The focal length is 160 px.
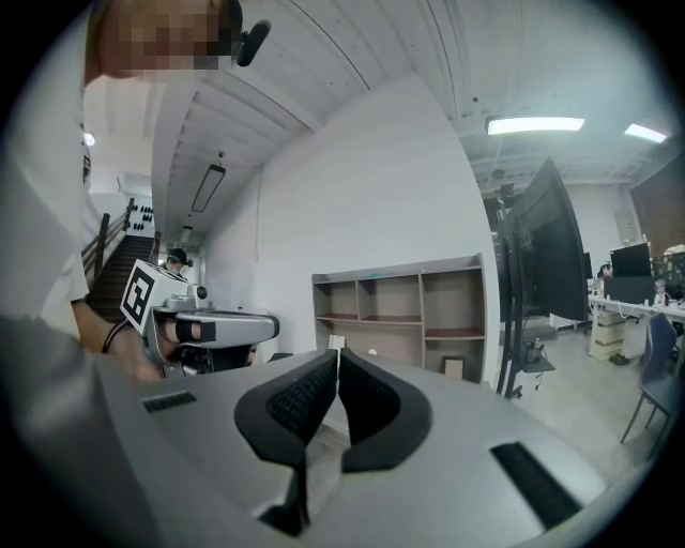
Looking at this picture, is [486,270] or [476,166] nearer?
[486,270]

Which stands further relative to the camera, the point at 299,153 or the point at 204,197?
the point at 204,197

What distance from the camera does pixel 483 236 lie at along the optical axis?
614 millimetres

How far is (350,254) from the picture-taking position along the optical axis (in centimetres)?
101.4

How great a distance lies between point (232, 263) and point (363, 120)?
2398 millimetres

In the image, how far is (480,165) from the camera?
1.68m

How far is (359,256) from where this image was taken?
0.98m

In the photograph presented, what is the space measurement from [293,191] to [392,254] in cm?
110.7

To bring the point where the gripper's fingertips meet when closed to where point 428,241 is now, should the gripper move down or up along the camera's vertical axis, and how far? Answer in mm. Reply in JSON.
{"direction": "up", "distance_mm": 202}

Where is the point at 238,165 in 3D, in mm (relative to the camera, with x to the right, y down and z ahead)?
(-1442, -1435, 1737)

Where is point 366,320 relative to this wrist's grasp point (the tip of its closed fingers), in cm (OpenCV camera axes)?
(12.2, 20.3, 69.3)

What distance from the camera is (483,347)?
1.658 feet

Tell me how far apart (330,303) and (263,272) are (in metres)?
0.93

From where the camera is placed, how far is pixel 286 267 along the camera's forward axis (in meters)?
1.37

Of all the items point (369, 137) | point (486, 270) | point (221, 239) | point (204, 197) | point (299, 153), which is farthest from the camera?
point (221, 239)

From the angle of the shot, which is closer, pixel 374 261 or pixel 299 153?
pixel 374 261

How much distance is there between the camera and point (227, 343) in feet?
0.44

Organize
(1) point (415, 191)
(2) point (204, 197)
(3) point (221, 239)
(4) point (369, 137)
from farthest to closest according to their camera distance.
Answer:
(3) point (221, 239)
(2) point (204, 197)
(4) point (369, 137)
(1) point (415, 191)

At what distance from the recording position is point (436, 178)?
0.73 meters

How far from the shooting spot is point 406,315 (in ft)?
2.65

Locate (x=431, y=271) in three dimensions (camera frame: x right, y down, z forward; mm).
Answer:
(374, 3, 639)

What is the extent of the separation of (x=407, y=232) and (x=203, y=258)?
4927 mm

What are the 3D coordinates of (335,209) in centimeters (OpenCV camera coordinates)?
(-6.0, -43.2, 109.3)

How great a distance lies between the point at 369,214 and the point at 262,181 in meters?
1.65

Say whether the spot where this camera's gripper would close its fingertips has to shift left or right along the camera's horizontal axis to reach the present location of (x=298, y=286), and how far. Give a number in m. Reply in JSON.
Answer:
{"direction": "left", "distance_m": 0.365}

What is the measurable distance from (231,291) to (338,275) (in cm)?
198.2

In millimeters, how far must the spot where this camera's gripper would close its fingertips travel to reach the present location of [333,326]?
1018
